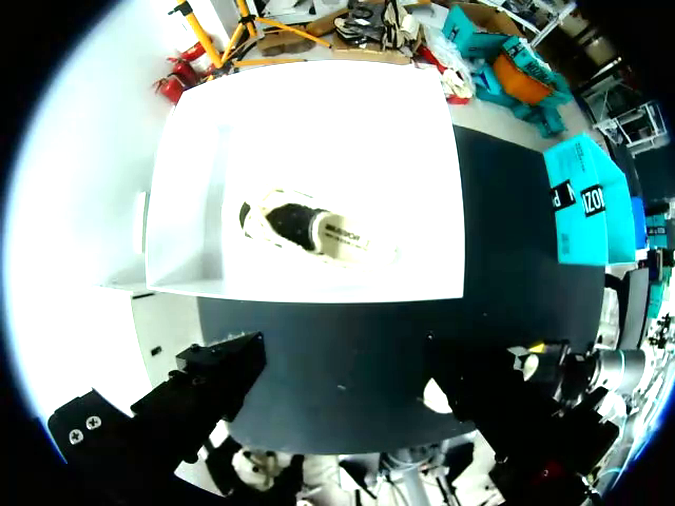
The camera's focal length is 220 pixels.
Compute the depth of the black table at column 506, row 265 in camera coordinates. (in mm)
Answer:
350 millimetres
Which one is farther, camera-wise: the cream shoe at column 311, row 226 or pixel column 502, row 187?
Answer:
pixel column 502, row 187
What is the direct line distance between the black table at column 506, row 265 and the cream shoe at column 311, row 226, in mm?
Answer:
368 millimetres
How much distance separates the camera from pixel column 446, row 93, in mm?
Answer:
1001 millimetres
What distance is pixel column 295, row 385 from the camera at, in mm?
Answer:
344 millimetres
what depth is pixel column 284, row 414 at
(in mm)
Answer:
345 millimetres
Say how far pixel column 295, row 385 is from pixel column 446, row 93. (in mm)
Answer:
1604 millimetres
